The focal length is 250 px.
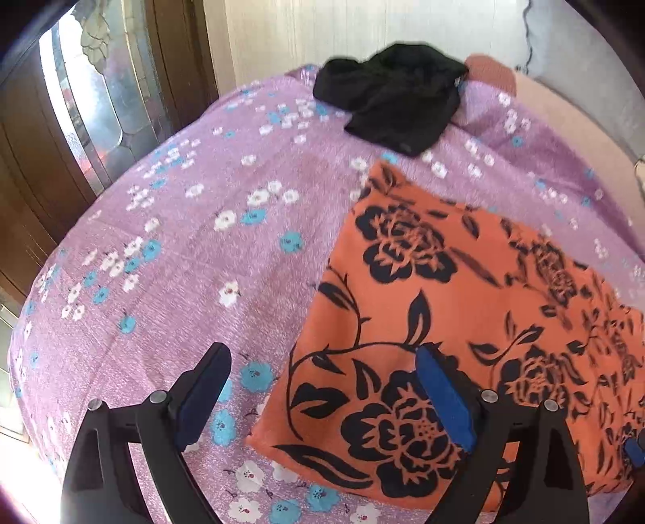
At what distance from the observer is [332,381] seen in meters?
0.12

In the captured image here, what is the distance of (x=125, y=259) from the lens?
195 mm

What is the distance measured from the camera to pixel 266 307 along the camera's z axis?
0.550 feet

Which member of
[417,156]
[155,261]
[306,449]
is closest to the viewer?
[306,449]

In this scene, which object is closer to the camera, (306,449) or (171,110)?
(306,449)

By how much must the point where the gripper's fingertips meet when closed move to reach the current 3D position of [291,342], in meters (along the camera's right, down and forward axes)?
(-0.019, 0.007, 0.025)

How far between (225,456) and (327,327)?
10.1 centimetres

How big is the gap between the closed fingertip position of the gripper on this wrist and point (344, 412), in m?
0.04

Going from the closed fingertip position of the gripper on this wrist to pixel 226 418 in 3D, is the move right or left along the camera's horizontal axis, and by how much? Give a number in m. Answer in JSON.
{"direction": "left", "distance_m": 0.056}

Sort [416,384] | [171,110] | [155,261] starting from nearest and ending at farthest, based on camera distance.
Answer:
[416,384] < [155,261] < [171,110]

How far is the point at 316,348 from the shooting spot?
125mm

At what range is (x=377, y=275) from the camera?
0.15 m

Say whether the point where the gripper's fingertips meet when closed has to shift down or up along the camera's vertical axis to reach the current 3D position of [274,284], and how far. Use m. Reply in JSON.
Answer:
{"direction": "up", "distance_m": 0.030}

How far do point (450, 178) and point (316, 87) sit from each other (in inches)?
11.02

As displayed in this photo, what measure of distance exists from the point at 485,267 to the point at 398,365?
4.05 inches

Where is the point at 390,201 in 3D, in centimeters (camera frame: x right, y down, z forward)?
(5.5, -6.1, 18.7)

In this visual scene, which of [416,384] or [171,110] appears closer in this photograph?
[416,384]

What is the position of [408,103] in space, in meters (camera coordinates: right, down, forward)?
(0.131, -0.263, 0.291)

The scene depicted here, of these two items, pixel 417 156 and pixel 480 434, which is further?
pixel 417 156

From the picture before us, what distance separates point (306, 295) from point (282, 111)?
0.37 metres

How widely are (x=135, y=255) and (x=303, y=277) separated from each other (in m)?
0.18

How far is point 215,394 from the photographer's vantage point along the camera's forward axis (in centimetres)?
8.8

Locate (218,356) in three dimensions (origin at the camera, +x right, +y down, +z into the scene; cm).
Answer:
(-4.4, 3.4, 9.6)

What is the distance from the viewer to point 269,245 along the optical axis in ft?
0.65

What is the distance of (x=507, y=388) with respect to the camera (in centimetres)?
11.2

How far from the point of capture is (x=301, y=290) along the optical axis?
0.580ft

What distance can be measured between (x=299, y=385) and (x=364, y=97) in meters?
0.38
